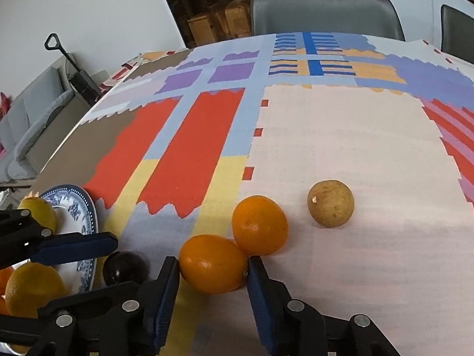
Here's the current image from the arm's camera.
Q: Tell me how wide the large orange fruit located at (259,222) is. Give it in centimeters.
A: 3.0 cm
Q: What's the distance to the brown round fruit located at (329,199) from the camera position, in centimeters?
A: 11.4 cm
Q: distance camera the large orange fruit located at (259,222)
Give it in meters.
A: 0.116 m
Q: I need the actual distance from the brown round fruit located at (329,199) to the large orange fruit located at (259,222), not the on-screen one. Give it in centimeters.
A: 4.2 cm
